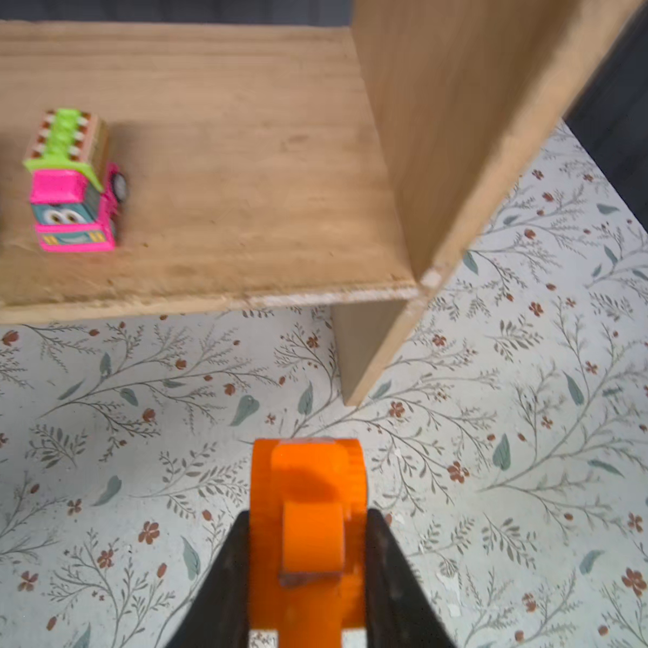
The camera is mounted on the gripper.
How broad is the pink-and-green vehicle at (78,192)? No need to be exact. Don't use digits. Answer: Four centimetres.
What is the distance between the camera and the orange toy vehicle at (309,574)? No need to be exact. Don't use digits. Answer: Seven centimetres.
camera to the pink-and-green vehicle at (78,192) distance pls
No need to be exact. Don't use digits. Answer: Fifteen centimetres.
